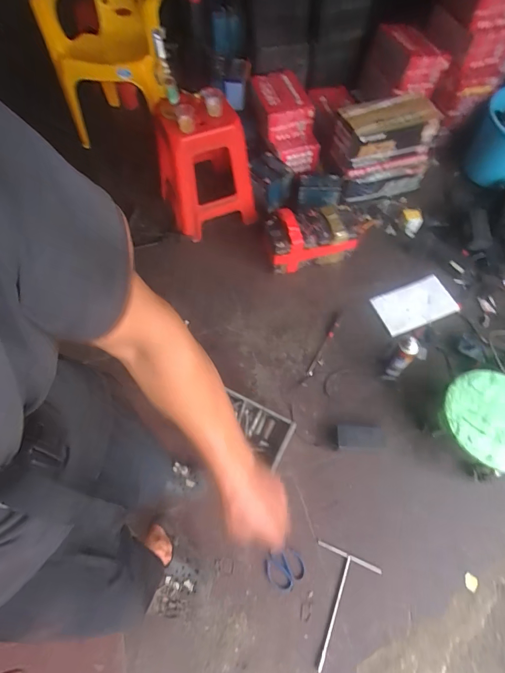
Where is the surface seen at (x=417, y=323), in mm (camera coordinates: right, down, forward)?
(631, -49, 1447)

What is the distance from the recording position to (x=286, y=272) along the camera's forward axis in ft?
5.19

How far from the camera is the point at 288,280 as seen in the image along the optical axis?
1.57 m

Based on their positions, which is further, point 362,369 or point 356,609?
point 362,369

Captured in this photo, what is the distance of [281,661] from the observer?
101.9cm

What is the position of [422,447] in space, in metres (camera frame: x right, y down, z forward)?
(0.557, 0.363, 1.242)

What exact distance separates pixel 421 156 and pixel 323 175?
1.368 feet

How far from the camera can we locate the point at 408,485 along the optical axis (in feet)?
3.91

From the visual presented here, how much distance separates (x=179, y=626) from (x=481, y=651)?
0.83 metres

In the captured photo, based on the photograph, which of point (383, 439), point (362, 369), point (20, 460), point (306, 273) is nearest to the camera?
point (20, 460)

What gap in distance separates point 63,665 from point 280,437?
2.754ft

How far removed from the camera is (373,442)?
4.113 ft

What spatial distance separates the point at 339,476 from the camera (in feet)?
4.03

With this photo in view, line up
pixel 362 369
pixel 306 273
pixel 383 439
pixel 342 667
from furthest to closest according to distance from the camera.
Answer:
pixel 306 273 → pixel 362 369 → pixel 383 439 → pixel 342 667

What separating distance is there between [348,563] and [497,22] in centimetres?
199.1

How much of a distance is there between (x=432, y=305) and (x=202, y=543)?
118.3 cm

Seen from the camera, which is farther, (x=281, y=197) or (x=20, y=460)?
(x=281, y=197)

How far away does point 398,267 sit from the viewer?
1.64 metres

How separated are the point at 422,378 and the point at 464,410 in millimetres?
375

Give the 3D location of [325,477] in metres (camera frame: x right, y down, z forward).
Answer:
(0.236, 0.458, 1.231)

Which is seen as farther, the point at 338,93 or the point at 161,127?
the point at 338,93

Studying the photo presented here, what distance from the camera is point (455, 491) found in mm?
1188

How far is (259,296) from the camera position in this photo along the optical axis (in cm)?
154.4
